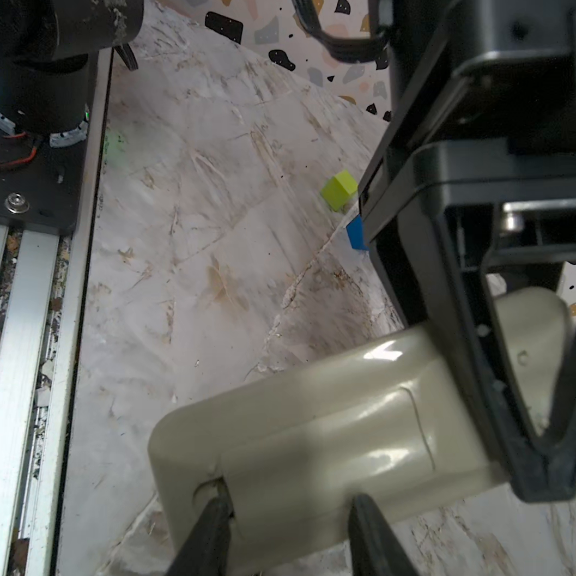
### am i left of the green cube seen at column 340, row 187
Yes.

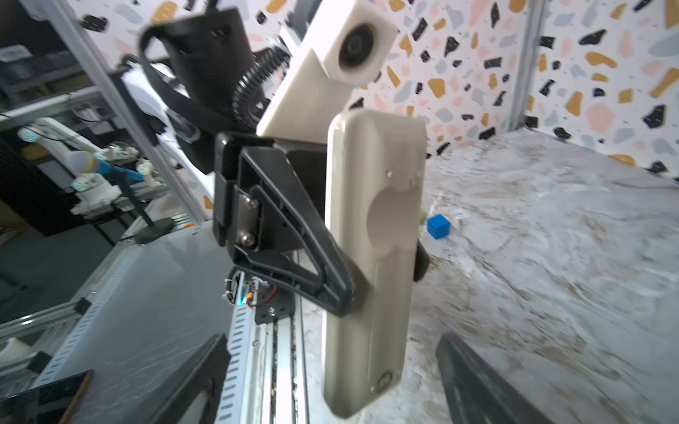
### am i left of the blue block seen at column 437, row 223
Yes.

